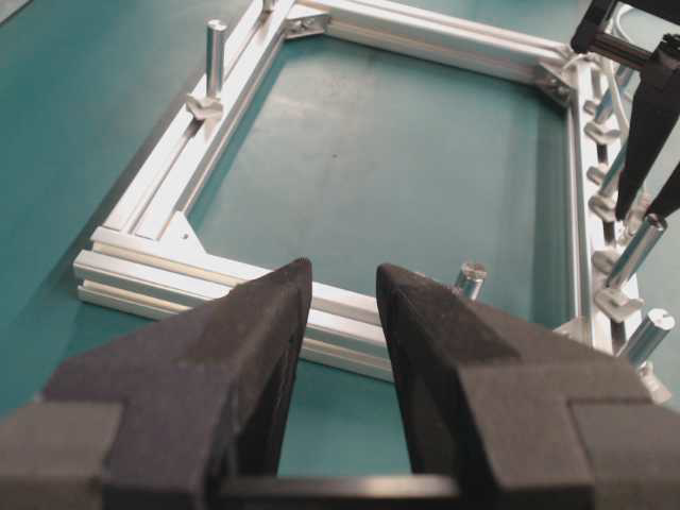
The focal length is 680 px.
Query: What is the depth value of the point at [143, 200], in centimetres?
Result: 39.2cm
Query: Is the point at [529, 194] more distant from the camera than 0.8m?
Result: No
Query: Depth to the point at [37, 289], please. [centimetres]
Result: 36.6cm
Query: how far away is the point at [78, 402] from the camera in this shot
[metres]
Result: 0.073m
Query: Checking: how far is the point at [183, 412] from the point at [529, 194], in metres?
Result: 0.441m
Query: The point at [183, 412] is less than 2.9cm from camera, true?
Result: No
